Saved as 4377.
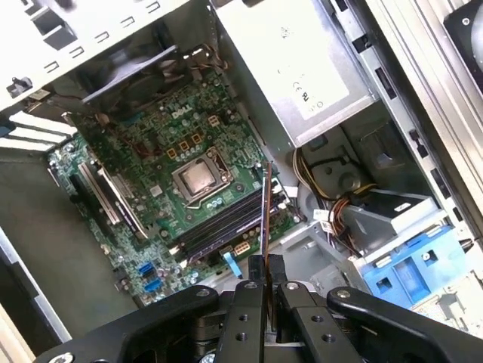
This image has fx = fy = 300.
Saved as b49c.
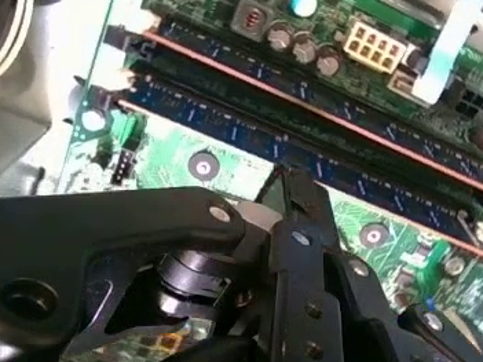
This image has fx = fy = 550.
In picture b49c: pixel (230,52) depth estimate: 17.9 centimeters
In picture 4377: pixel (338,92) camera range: 24.3 centimeters
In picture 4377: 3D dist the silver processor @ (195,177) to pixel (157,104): 10.6 centimeters
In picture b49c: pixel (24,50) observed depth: 20.5 centimeters
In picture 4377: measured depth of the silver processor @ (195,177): 38.2 centimeters
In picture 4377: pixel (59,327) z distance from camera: 23.7 centimeters
